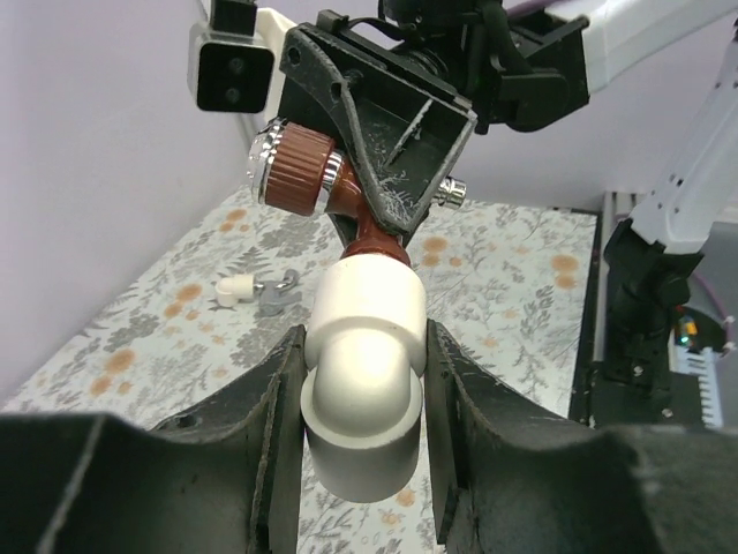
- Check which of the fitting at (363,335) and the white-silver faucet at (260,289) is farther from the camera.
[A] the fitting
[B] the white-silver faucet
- B
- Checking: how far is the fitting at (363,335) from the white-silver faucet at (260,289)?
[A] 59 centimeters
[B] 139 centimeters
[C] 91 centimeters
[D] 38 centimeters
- A
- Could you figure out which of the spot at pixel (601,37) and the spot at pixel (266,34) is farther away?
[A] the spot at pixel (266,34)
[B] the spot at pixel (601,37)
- B
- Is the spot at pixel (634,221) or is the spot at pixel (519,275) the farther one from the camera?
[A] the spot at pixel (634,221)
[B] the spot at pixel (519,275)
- B
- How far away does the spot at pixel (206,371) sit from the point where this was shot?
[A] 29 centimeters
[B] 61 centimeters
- B
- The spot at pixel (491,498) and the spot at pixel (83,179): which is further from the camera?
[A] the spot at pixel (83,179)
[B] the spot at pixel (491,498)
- A
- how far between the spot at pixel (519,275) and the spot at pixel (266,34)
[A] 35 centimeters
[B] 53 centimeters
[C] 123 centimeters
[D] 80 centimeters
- B
